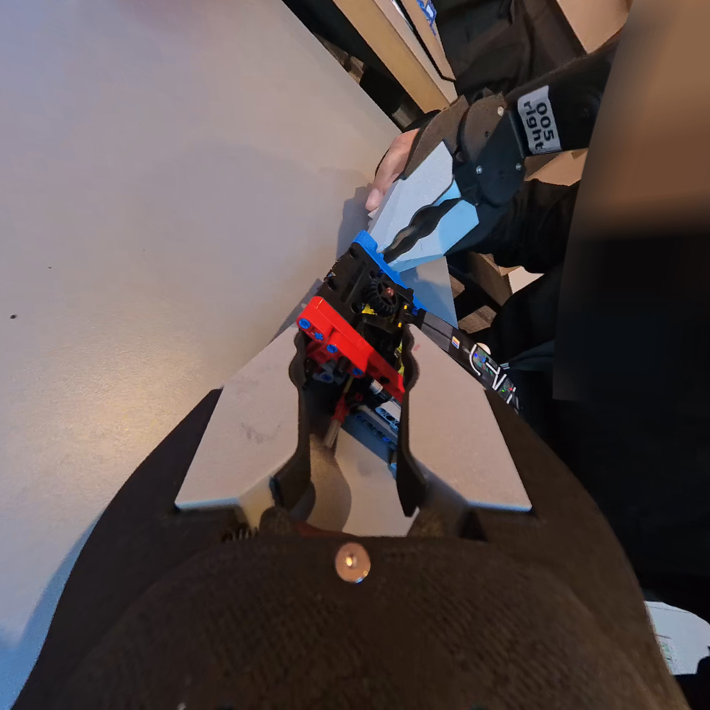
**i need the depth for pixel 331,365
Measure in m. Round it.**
Roughly 0.14 m.

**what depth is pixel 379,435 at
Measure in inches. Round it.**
Roughly 7 in.

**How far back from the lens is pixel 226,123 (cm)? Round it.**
Roughly 21 cm.

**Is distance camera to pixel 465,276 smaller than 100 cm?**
Yes.

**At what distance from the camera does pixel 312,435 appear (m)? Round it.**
Roughly 0.16 m.

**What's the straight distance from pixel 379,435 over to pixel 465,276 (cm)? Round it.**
Roughly 40 cm.

